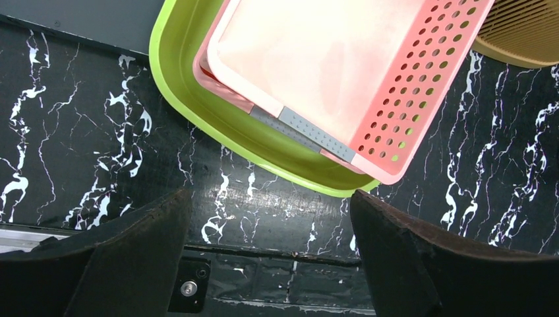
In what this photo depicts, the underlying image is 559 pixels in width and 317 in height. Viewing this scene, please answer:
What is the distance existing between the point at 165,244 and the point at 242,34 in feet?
0.76

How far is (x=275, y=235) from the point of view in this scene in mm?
377

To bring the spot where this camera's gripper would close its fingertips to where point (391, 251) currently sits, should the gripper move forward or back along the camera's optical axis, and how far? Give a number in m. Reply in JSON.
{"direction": "back", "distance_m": 0.051}

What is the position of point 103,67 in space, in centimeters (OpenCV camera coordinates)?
(-18.8, -10.3, 30.9)

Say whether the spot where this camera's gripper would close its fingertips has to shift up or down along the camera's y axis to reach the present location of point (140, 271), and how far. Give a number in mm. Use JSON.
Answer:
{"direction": "down", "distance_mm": 19}

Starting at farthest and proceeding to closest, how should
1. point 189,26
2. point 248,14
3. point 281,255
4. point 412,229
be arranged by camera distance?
point 281,255
point 189,26
point 248,14
point 412,229

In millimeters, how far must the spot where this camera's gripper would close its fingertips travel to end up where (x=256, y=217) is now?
227

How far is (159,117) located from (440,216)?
42.3 cm

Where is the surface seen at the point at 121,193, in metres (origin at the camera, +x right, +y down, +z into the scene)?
(-0.178, 0.038, 0.329)

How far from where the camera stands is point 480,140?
0.43 m

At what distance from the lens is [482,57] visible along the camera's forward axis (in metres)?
0.41

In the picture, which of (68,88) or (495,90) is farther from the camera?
(495,90)

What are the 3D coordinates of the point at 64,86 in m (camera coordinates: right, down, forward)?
(-0.226, -0.081, 0.303)

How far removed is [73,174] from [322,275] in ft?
1.11

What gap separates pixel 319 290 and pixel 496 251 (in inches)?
14.57

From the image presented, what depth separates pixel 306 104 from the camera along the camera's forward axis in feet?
1.02

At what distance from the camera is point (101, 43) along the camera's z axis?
26.8 cm

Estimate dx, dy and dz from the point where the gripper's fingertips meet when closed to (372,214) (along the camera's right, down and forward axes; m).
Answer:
(0.043, 0.004, -0.032)

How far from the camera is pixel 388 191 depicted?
1.335 ft

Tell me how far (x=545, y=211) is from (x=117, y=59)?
2.243 ft

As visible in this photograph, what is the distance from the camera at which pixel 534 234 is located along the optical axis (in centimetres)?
47.9

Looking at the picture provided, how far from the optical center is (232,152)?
1.153 ft

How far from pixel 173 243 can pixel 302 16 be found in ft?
0.87

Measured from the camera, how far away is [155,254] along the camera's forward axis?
10.6cm

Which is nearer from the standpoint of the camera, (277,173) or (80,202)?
(277,173)

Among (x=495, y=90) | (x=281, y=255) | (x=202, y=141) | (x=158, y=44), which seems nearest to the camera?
(x=158, y=44)
